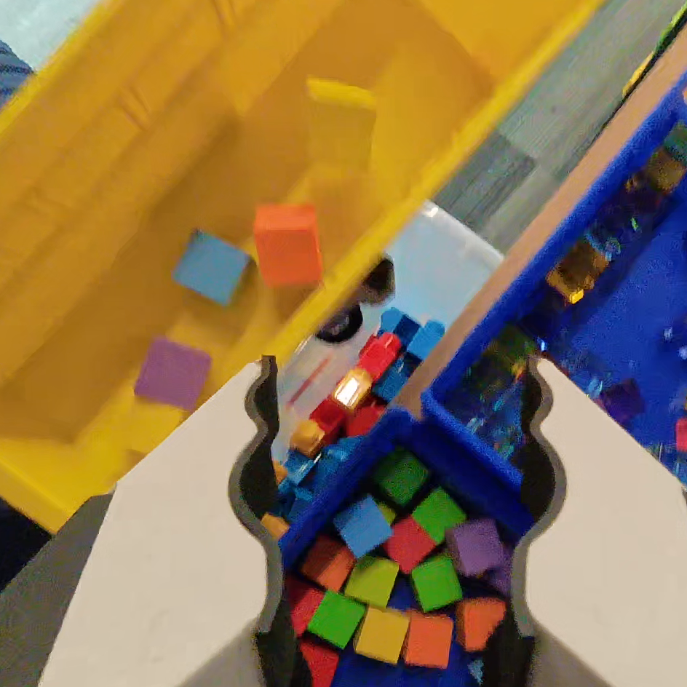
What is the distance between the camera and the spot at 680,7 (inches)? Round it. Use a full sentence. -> The z-distance from the camera to the spot at 680,7 is 76 in.
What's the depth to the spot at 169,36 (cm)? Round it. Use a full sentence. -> From the lens, the spot at 169,36 is about 21 cm away.
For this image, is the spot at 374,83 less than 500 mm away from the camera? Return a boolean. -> True
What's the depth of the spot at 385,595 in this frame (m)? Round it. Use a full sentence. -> Measured from the camera, the spot at 385,595 is 0.32 m away.
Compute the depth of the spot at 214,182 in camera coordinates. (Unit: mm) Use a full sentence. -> The spot at 214,182 has a depth from the camera of 281 mm.
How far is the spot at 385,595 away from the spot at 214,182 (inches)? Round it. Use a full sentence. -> The Euclidean distance from the spot at 385,595 to the spot at 214,182 measures 9 in.
